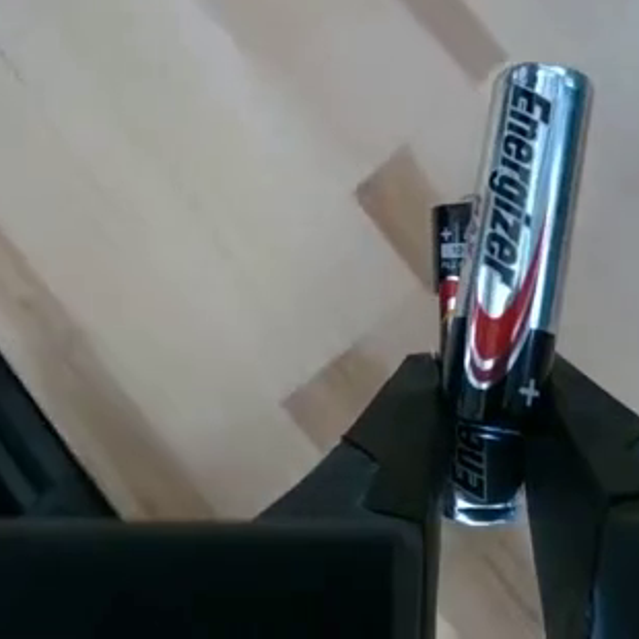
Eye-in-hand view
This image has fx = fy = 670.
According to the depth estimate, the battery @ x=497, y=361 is 0.09 meters from the camera.
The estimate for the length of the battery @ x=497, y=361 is 0.06 meters.
